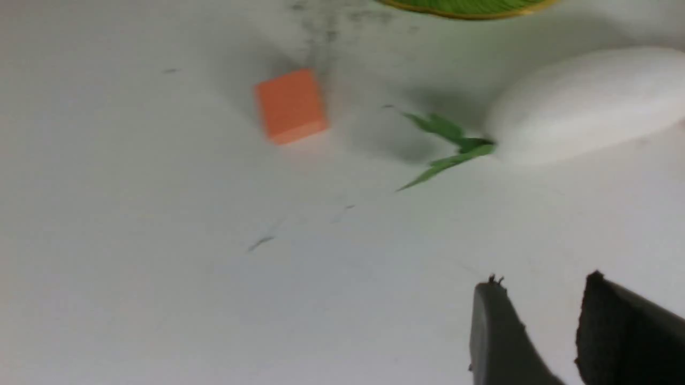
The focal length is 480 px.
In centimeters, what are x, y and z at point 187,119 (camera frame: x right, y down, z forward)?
(-11.9, -5.9, 35.0)

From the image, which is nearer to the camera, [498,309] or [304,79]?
[498,309]

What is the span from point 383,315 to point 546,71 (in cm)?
18.2

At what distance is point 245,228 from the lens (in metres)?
0.340

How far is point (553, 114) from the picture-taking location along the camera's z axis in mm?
277

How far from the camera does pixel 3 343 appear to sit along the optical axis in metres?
0.353

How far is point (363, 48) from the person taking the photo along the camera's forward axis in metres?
0.341

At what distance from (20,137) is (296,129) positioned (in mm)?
220

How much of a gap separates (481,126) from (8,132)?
1.136 feet

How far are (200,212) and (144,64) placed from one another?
11.8 cm

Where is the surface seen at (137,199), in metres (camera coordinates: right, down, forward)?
(-0.154, -0.002, 0.349)

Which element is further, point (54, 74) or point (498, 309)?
point (54, 74)

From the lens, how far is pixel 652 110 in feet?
0.878

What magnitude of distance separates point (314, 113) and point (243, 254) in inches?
4.38

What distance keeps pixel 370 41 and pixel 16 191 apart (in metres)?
0.281

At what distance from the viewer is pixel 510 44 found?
33.0 cm

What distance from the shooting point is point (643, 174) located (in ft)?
1.032

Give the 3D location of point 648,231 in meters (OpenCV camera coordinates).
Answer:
(0.189, 0.019, 0.312)

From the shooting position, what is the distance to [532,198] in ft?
1.054

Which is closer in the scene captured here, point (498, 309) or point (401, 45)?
point (498, 309)

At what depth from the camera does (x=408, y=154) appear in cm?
33.2
